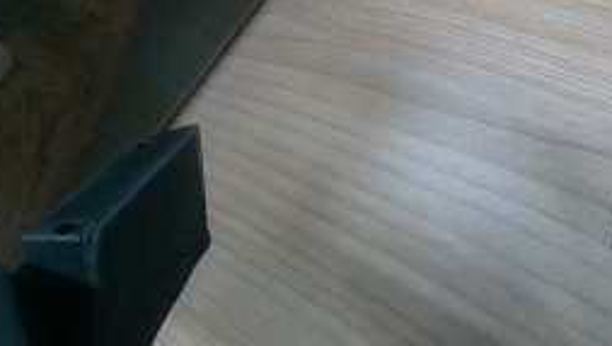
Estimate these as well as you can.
The point at column 279, row 18 has a depth from the camera of 185 millimeters.
Looking at the point at column 501, row 199 and the point at column 383, row 73, the camera sits closer to the point at column 501, row 199.
Of the point at column 25, row 8 and the point at column 235, row 71, the one nearer the lens is the point at column 25, row 8.
The depth of the point at column 25, row 279 is 70 millimeters.
The distance between the camera and the point at column 153, row 223 comes out to 81 millimeters.
